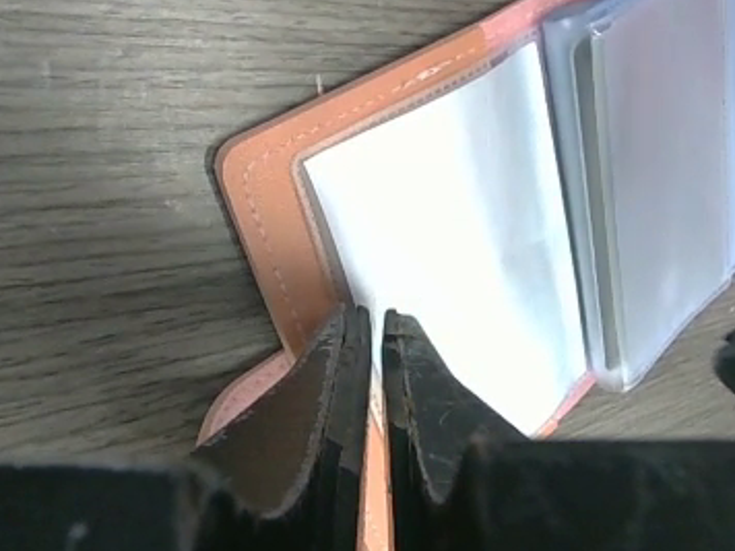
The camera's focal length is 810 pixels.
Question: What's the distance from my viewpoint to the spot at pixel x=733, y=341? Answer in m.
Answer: 0.152 m from the camera.

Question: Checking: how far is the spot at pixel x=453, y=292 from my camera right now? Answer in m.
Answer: The spot at pixel x=453, y=292 sits about 0.167 m away.

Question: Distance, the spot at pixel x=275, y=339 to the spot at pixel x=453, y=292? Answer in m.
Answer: 0.039 m

